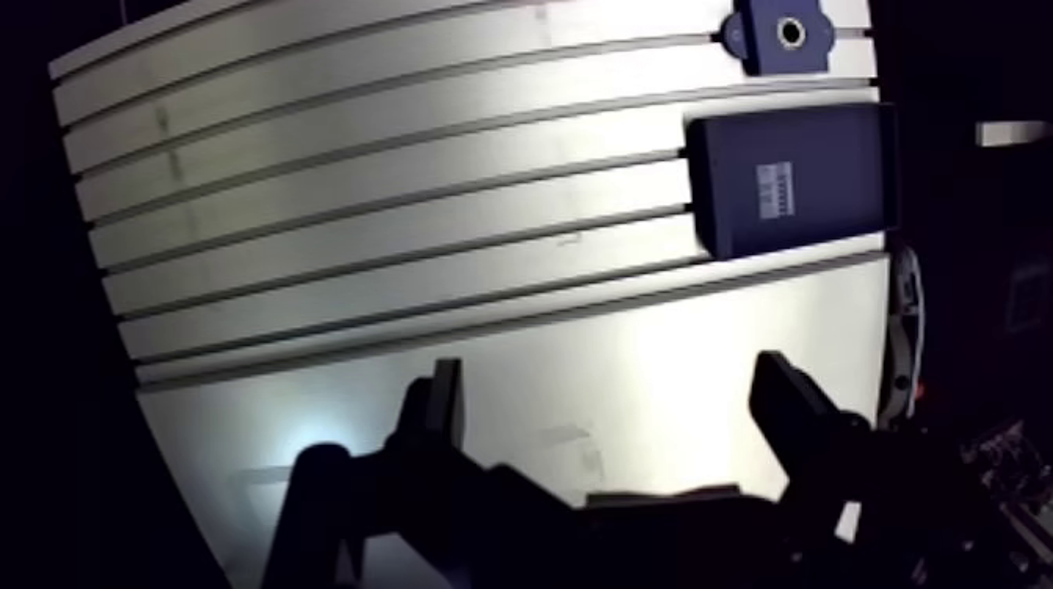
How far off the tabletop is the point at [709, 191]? 2.3 cm
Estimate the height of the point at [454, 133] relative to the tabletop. 0.0 cm
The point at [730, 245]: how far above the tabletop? 2.5 cm
